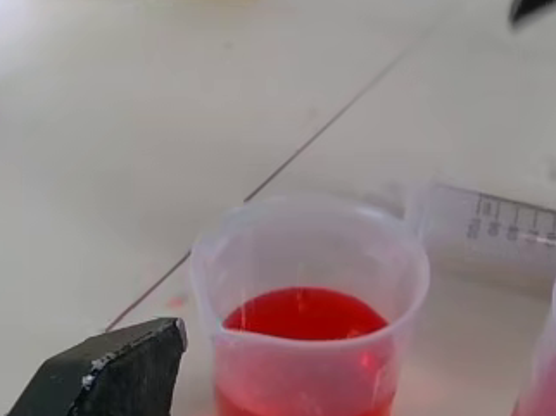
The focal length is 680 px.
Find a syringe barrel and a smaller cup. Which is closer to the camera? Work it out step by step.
Syringe barrel: pixel (510, 230), depth ≈ 34.0 cm
Smaller cup: pixel (306, 344), depth ≈ 19.5 cm
Depths: 19.5 < 34.0
Answer: smaller cup
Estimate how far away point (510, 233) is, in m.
0.340
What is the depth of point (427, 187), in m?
0.390
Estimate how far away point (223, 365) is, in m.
0.216
